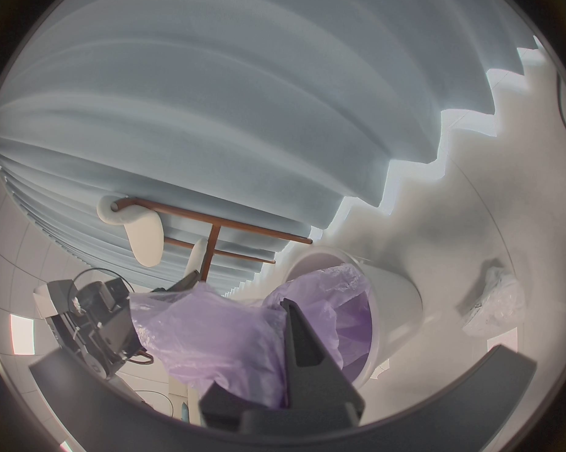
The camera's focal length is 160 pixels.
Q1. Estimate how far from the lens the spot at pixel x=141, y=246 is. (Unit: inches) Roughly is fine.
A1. About 22 inches

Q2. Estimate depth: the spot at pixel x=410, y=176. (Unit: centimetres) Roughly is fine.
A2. About 34 centimetres

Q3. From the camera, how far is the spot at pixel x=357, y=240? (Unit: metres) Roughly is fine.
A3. About 0.46 metres

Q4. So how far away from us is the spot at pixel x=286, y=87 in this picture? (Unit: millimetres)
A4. About 226 millimetres

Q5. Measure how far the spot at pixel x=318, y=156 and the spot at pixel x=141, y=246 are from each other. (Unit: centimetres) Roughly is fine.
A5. About 78 centimetres

